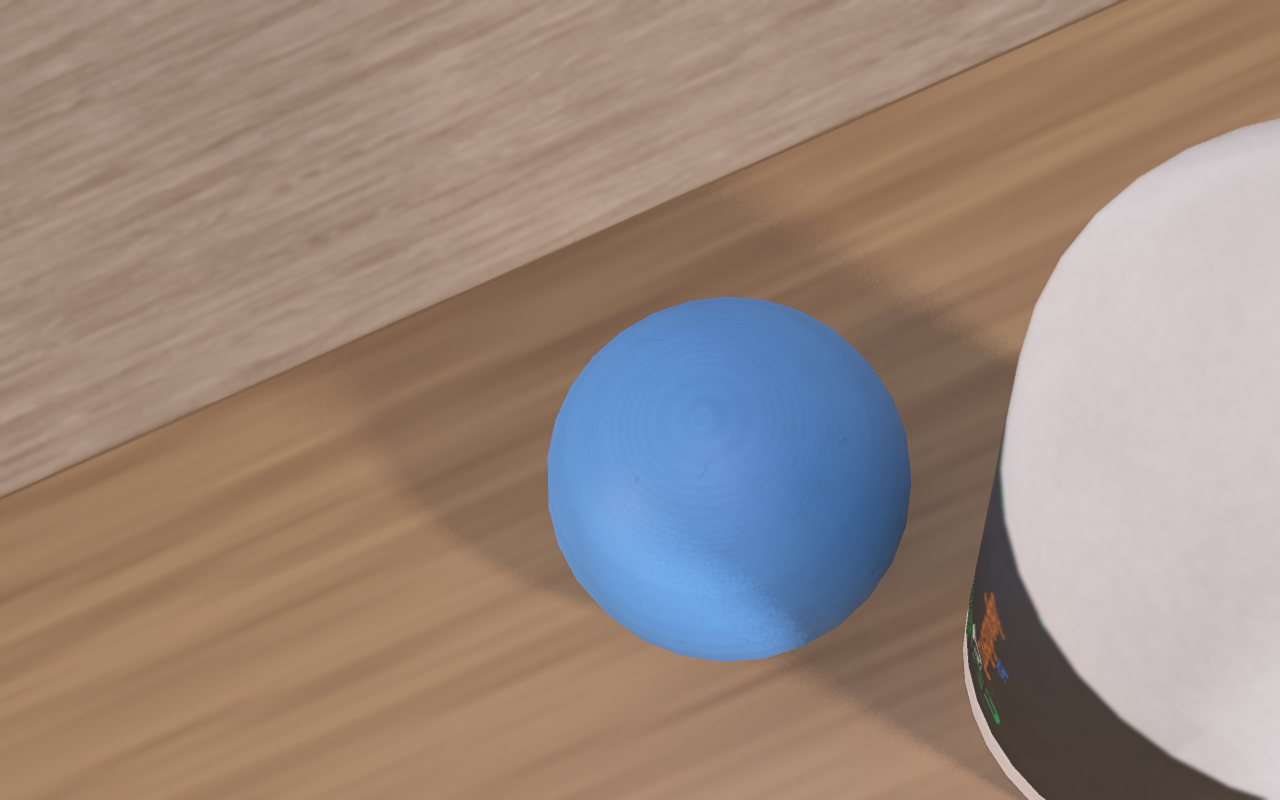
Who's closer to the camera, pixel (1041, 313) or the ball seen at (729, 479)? pixel (1041, 313)
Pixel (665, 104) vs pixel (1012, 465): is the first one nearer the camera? no
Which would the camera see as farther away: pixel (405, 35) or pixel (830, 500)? pixel (405, 35)
